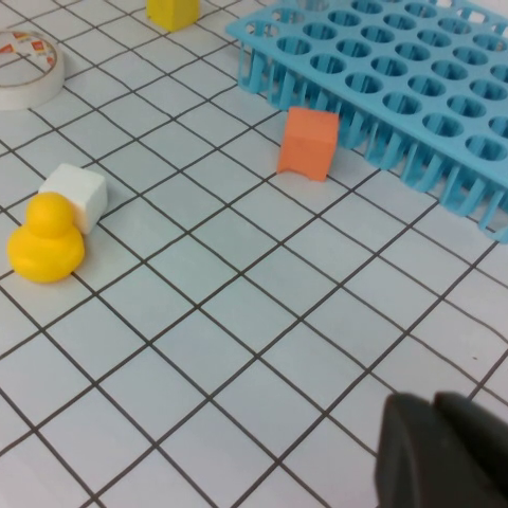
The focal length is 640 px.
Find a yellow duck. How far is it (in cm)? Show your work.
Location: (46, 249)
Endpoints: (28, 279), (70, 205)
Apparent size = √((70 - 28)² + (279 - 205)²) = 85 px
Physical size ≈ 5.2 cm
Depth = focal length · physical size / apparent size = 640 · 5.2 / 85 = 39.2 cm
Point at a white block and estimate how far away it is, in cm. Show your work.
Location: (82, 185)
Endpoints: (56, 169), (102, 213)
Apparent size = √((102 - 56)² + (213 - 169)²) = 64 px
Physical size ≈ 4.2 cm
Depth = focal length · physical size / apparent size = 640 · 4.2 / 64 = 42.0 cm
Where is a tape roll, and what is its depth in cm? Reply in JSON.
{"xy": [30, 44], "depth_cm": 58.3}
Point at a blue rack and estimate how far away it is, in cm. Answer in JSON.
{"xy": [415, 73], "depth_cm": 48.6}
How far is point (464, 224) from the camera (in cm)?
43.8
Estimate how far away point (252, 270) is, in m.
0.41
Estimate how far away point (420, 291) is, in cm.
39.8
